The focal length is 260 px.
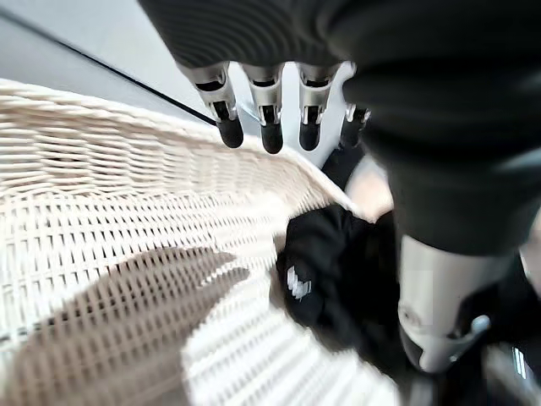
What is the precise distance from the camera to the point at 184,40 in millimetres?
73

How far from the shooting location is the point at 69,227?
0.587 feet

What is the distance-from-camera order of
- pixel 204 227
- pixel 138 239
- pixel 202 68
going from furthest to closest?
pixel 204 227 → pixel 138 239 → pixel 202 68

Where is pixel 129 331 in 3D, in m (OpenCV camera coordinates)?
(-0.087, 0.067, 0.158)

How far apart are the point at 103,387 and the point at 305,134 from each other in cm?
17.9

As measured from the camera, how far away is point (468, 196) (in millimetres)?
52

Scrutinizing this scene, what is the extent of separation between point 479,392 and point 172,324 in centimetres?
19.8

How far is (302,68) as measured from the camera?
0.372 ft

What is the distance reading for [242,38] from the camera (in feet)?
0.224

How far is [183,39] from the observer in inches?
2.86

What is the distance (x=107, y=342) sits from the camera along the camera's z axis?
148mm

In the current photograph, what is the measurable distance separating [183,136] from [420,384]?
255mm

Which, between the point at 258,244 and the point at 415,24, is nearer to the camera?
the point at 415,24

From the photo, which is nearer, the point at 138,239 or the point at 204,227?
the point at 138,239

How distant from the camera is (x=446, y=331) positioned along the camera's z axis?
7.4 centimetres

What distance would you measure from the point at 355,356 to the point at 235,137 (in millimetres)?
232

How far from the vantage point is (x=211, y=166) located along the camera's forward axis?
274 millimetres

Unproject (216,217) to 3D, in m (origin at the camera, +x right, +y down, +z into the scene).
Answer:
(-0.061, -0.001, 0.272)

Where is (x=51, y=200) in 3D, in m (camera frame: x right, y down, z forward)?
(-0.154, -0.012, 0.183)

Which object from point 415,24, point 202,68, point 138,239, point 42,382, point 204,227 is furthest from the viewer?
point 204,227

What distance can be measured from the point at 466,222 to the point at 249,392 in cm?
17.5

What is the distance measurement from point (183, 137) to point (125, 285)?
13.1cm

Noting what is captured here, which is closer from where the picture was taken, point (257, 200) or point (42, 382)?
point (42, 382)
